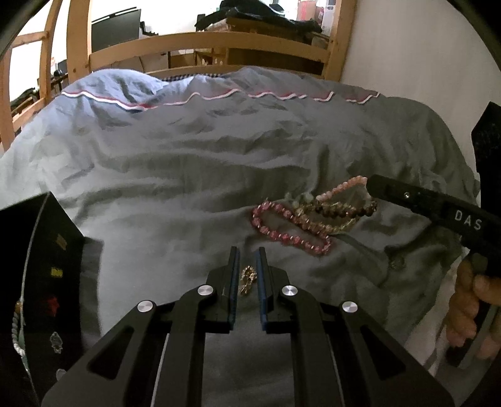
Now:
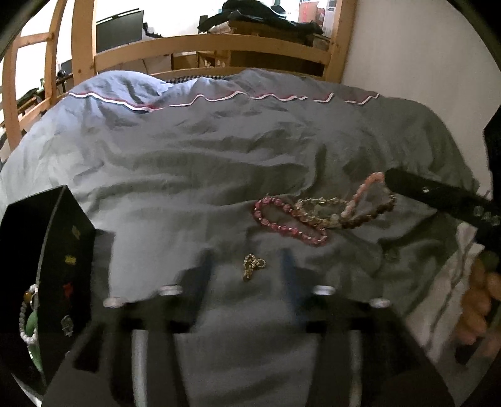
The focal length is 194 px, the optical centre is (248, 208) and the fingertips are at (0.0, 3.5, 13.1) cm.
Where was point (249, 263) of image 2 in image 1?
[247, 276]
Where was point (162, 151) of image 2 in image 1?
[154, 152]
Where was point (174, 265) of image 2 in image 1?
[164, 277]
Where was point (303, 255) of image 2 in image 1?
[306, 266]
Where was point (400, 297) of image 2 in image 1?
[406, 308]
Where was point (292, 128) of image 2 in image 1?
[292, 128]
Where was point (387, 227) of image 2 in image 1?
[393, 233]
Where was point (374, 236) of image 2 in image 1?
[380, 243]
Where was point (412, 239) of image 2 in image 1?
[418, 245]
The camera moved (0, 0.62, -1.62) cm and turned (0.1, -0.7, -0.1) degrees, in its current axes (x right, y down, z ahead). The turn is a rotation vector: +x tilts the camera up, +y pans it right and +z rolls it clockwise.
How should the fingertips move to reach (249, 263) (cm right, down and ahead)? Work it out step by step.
Match in image 1: (247, 276)
Lens distortion: too large to triangulate
Depth: about 15.9 cm
Right of the camera = (x - centre x) * depth / focal length = (249 - 248) * 15.9 / 194 = 0.1 cm
Down from the camera = (y - centre y) * depth / focal length = (263 - 208) * 15.9 / 194 = 4.5 cm
Offset = (right, down, depth) - fingertips = (0.1, 4.5, 15.9) - (0.0, 3.5, 13.1) = (0.1, 1.0, 2.8) cm
Would the fingertips close on that exact spot? no
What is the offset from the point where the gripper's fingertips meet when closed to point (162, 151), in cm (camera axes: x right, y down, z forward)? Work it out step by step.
Match in image 1: (154, 152)
Lens distortion: too large to triangulate
Depth: about 21.7 cm
Right of the camera: about -10.7 cm
Down from the camera: about -7.2 cm
Offset = (right, down, depth) - fingertips = (-10.7, -7.2, 21.7) - (0.0, 3.5, 13.1) = (-10.7, -10.7, 8.6) cm
Would the fingertips close on that exact spot? no
